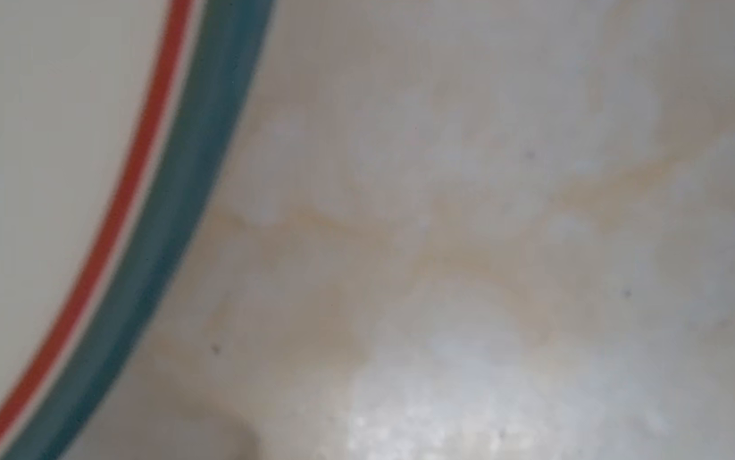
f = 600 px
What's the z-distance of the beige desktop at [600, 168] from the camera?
79 millimetres
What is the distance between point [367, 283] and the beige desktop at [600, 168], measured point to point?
29 millimetres
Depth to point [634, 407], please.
93 millimetres
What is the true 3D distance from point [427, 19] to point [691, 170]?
37 millimetres
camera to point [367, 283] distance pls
77 millimetres
